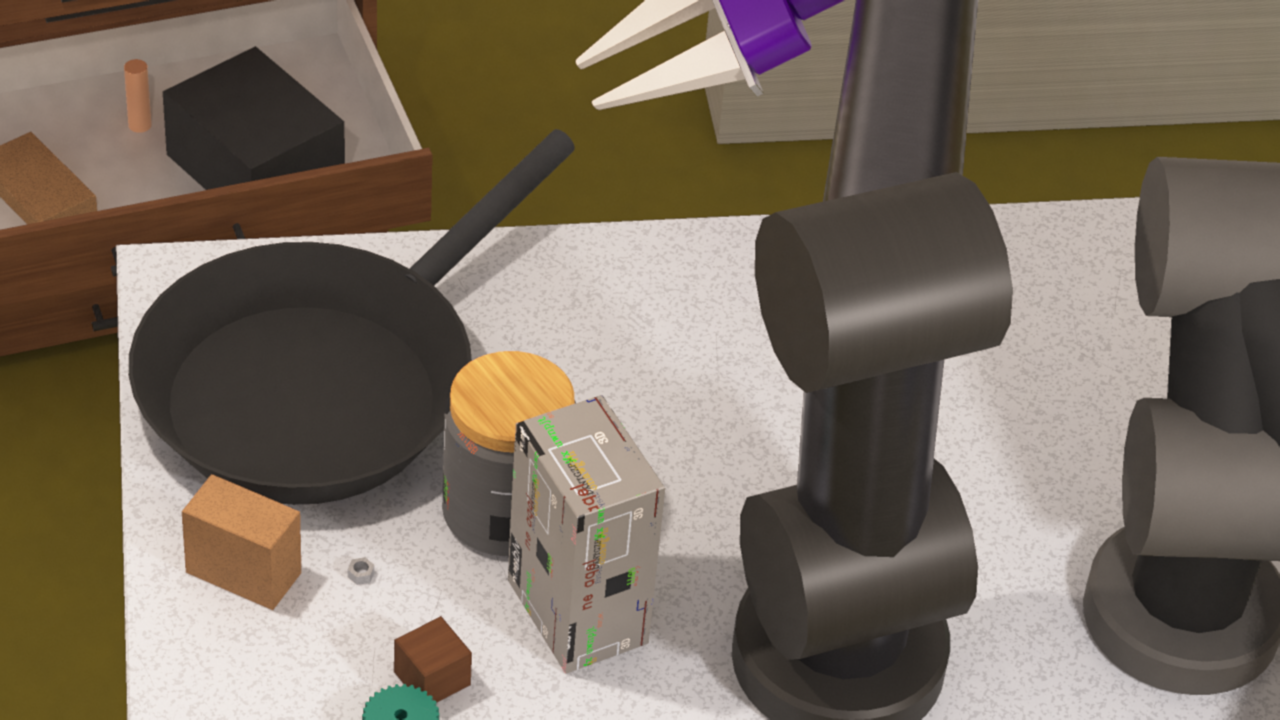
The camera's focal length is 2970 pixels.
Quick one: depth of the jar at (491,440) (feet)? Just the number.
Answer: 6.4
How far away from the viewer does the nut at (361,576) sit (feet)? Just the number.
Answer: 6.6
Guess how far the pan at (314,356) is from the lens. Answer in feet. Just the number.
Answer: 7.0
